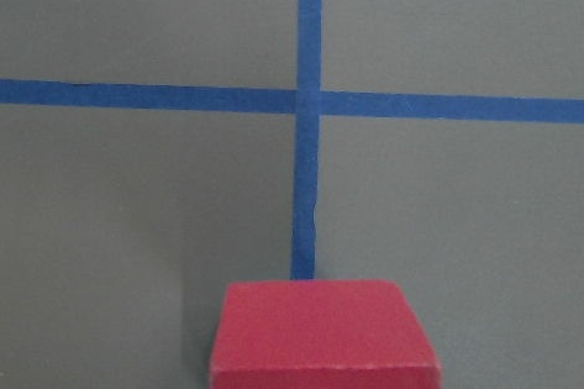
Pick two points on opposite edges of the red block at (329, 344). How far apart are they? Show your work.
True size: about 5.5 cm
Opposite edges: (215, 344), (430, 344)
Size in pixels = 430 - 215 = 215 px
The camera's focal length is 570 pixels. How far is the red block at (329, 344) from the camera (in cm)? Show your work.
Depth = focal length * true size / size in pixels = 570 * 5.5 / 215 = 14.6 cm
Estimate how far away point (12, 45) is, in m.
0.24
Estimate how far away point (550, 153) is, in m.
0.24
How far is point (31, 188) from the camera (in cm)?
23.7
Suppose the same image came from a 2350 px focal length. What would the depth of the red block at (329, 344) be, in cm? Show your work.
Depth = focal length * true size / size in pixels = 2350 * 5.5 / 215 = 60.1 cm
